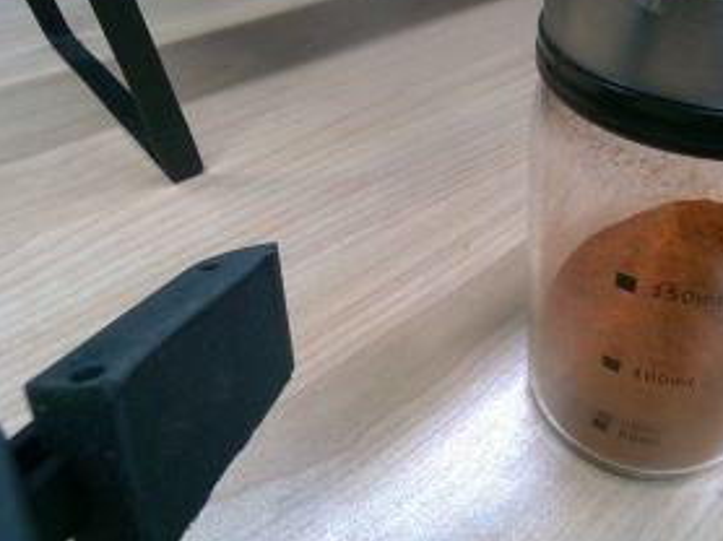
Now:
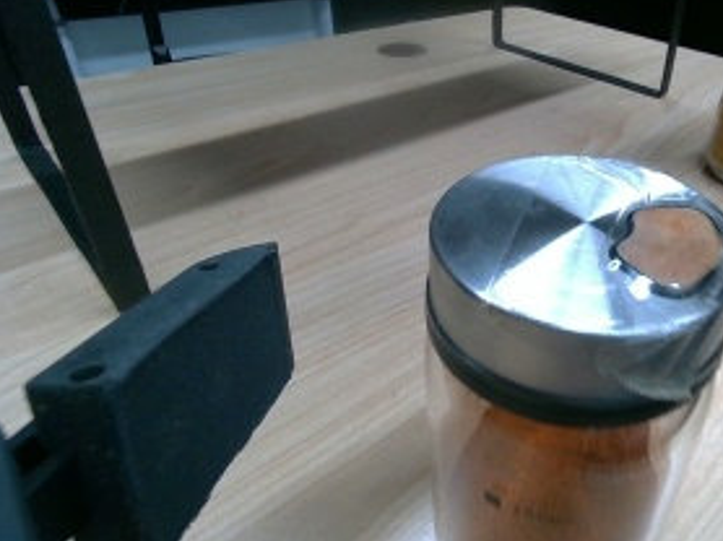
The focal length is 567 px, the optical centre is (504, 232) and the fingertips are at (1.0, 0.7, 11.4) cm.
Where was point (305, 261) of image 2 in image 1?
[356, 128]
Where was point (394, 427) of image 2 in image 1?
[470, 277]
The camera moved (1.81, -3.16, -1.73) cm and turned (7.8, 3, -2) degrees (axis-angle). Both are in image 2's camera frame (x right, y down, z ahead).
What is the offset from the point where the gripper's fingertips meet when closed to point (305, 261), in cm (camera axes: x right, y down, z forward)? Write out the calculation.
Same point in image 1: (356, 128)
Lens distortion: small
Without the rotation = (356, 128) rotated by (-7.8, -3, 2) degrees = (329, 200)
Parallax in y = 200 - 261 = -61 px
Pixels from centre = 200 - 232 = -32 px
Depth = (focal length × move down - pixels from centre × move ahead) / parallax = (567 × (-3.16) - (-32) × (-1.73)) / (-61) = (-1791.72 - 55.36) / (-61) = -1847.08 / (-61) = 30.3 cm
Right of the camera = (x - centre x) × depth / focal length = (305 - 504) × 30.3 / 567 = -10.6 cm
Down from the camera = (y - centre y) × depth / focal length = (261 - 232) × 30.3 / 567 = 1.5 cm
Offset = (right, down, depth) - fingertips = (-10.6, 1.5, 30.3) - (1.0, 0.7, 11.4) = (-11.6, 0.8, 18.9) cm
Between the fingers? no
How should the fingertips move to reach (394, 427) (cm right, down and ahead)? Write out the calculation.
Same point in image 1: (470, 277)
Lens distortion: small
Without the rotation = (470, 277) rotated by (-7.8, -3, 2) degrees = (436, 355)
Parallax in y = 355 - 427 = -72 px
Pixels from centre = 355 - 232 = 123 px
Depth = (focal length × move down - pixels from centre × move ahead) / parallax = (567 × (-3.16) - 123 × (-1.73)) / (-72) = (-1791.72 - (-212.79)) / (-72) = -1578.93 / (-72) = 21.9 cm
Right of the camera = (x - centre x) × depth / focal length = (394 - 504) × 21.9 / 567 = -4.2 cm
Down from the camera = (y - centre y) × depth / focal length = (427 - 232) × 21.9 / 567 = 7.5 cm
Offset = (right, down, depth) - fingertips = (-4.2, 7.5, 21.9) - (1.0, 0.7, 11.4) = (-5.2, 6.8, 10.5) cm
Between the fingers? no
